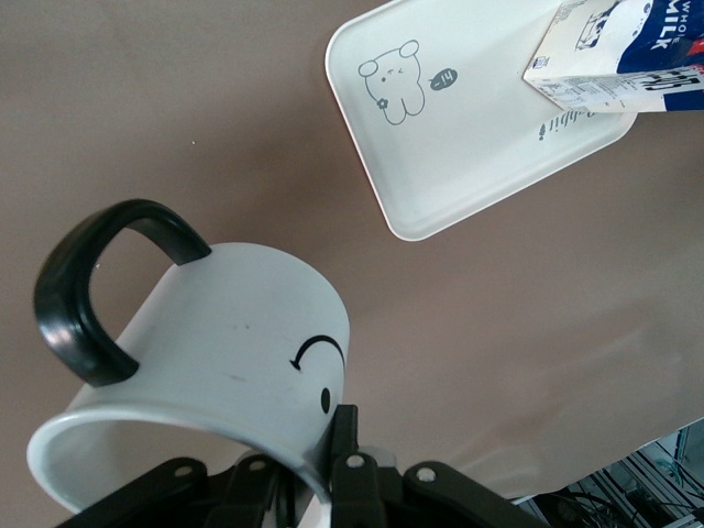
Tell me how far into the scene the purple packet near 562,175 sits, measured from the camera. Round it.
No purple packet in view, so I can't say.

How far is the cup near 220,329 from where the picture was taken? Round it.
Approximately 0.13 m.

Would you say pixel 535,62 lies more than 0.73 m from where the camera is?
no

